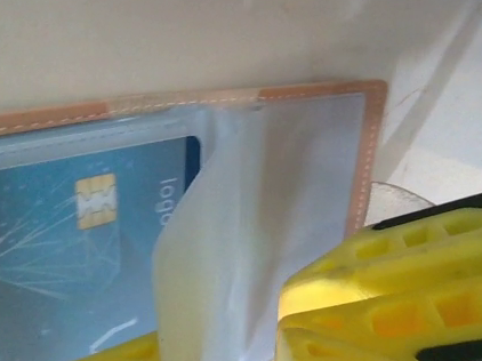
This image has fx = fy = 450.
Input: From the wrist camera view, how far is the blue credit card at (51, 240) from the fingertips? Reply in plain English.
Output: The separation between the fingertips and the blue credit card at (51, 240) measures 4.3 centimeters.
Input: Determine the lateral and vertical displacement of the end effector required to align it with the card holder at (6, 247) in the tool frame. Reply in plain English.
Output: Aligning the claw with the card holder at (6, 247) in the gripper's frame takes 4.2 centimeters to the left and 2.6 centimeters up.
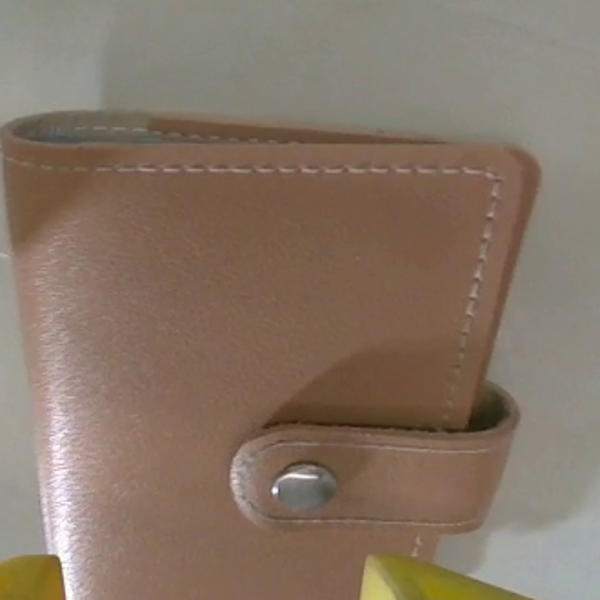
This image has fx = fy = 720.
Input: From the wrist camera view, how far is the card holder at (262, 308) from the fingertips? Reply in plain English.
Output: The separation between the fingertips and the card holder at (262, 308) measures 4.0 centimeters.
